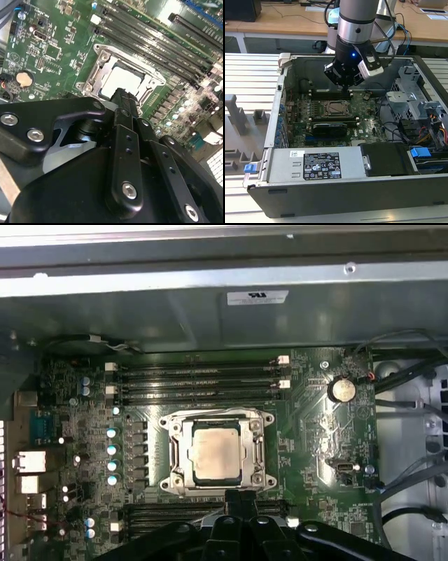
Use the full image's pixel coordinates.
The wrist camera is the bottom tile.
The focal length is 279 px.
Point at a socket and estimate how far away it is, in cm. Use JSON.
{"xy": [178, 459], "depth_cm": 24.3}
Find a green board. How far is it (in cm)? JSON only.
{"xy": [315, 436], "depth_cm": 24.7}
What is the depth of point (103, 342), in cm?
21.7
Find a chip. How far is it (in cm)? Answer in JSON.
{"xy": [218, 453], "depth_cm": 23.9}
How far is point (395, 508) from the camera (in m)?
0.253
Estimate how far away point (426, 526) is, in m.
0.253
